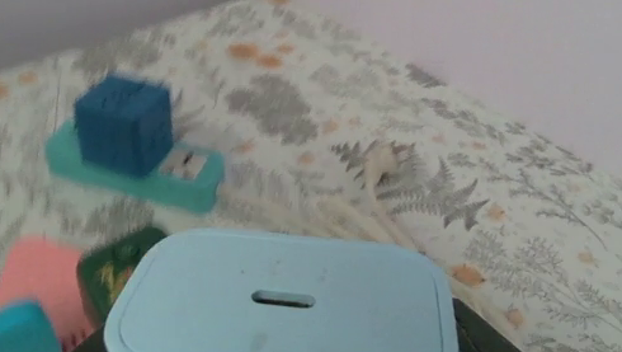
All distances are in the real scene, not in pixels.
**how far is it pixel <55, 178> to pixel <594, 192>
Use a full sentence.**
The distance of pixel <55, 178> from pixel <594, 192> is about 50 cm.

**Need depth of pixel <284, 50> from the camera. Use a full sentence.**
The depth of pixel <284, 50> is 68 cm.

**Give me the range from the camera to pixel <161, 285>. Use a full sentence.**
The camera is separated from pixel <161, 285> by 7 cm.

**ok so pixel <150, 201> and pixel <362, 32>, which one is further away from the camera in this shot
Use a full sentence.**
In terms of distance to the camera, between pixel <150, 201> and pixel <362, 32> the larger belongs to pixel <362, 32>.

